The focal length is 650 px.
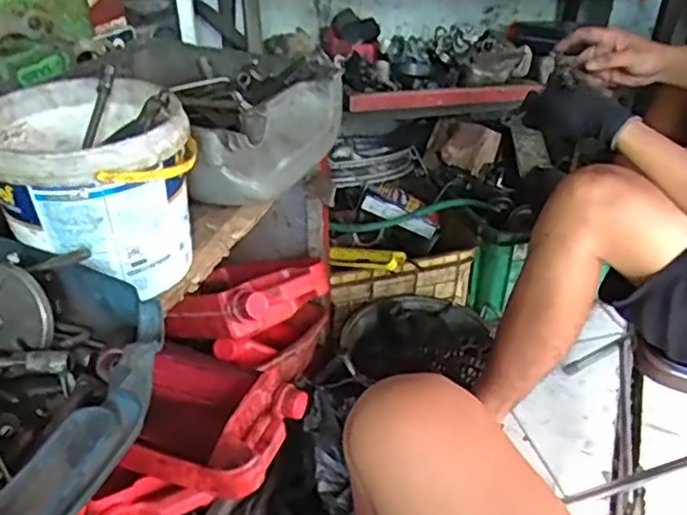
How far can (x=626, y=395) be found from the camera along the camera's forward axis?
1516 mm

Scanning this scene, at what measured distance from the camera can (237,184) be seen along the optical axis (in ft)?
2.78

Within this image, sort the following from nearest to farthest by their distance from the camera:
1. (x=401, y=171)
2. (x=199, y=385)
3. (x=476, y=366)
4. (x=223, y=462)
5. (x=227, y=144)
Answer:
(x=227, y=144)
(x=223, y=462)
(x=199, y=385)
(x=476, y=366)
(x=401, y=171)

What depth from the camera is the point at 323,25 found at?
197.9cm

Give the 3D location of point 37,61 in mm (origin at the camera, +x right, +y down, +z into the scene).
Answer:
(-347, -223, 764)

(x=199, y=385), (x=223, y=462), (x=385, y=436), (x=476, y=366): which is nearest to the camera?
(x=385, y=436)

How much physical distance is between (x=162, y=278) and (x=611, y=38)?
76.9cm

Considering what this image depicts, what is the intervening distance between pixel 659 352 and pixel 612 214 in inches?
10.06

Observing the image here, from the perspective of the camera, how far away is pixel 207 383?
44.61 inches

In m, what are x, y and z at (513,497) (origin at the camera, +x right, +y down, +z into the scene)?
(0.115, 0.162, 0.433)

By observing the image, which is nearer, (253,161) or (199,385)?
(253,161)

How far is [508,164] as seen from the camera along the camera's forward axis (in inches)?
80.37

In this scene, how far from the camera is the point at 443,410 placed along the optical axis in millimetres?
460

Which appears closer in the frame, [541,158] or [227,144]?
[227,144]

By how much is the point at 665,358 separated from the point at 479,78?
34.01 inches

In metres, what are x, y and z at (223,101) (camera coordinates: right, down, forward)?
(-0.182, -0.239, 1.016)

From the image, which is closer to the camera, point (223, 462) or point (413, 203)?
point (223, 462)

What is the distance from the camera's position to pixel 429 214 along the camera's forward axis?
1.64 metres

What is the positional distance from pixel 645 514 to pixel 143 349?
1.17 metres

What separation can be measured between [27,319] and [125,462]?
0.45m

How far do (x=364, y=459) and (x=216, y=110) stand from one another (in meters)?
0.70

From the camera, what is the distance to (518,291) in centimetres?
95.6

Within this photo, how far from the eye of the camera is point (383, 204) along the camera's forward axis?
5.281 feet
